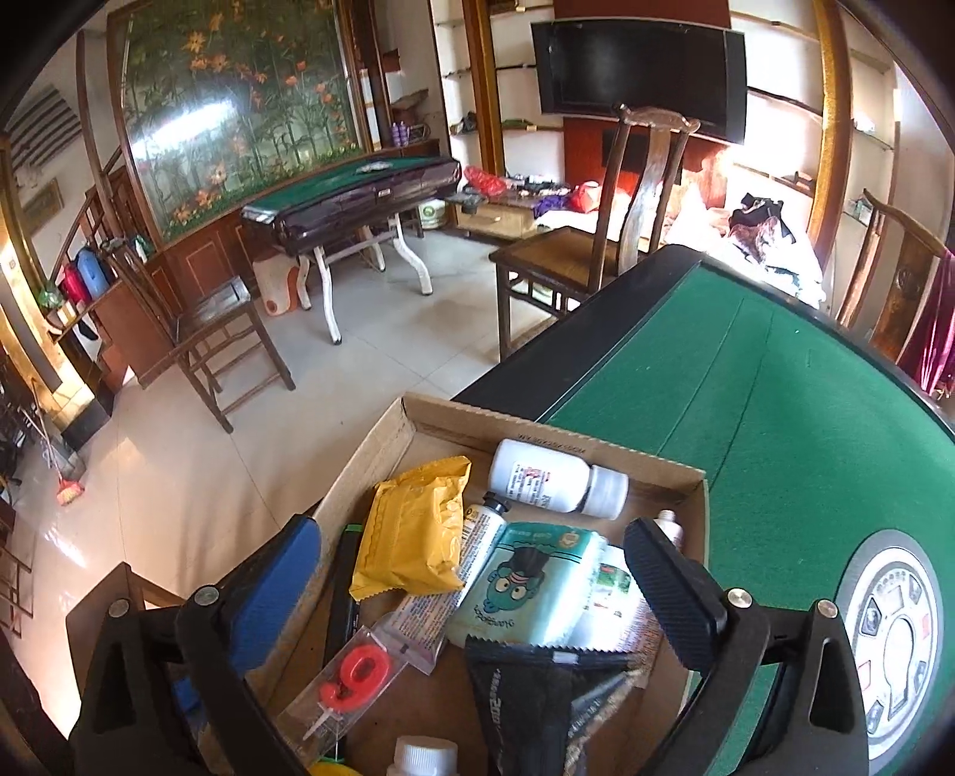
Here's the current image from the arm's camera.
Operator: Sorting objects by depth in ascending order, with depth measured from the camera, which comes last, the teal tissue pack at pixel (532, 588) or the black pouch at pixel (542, 701)?
Robot: The teal tissue pack
Operator: Scanning the photo from top to bottom, which of the black pouch at pixel (542, 701) or the white bottle at pixel (535, 475) would you reach first?
Robot: The white bottle
Operator: Towing the black pouch at pixel (542, 701) and the teal tissue pack at pixel (532, 588) away from the lens together, is the teal tissue pack at pixel (532, 588) the trailing one?
Robot: No
Operator: If the picture loses rows of pixels from its bottom, does the black pouch at pixel (542, 701) outlast the yellow packet at pixel (409, 548)?
Robot: No
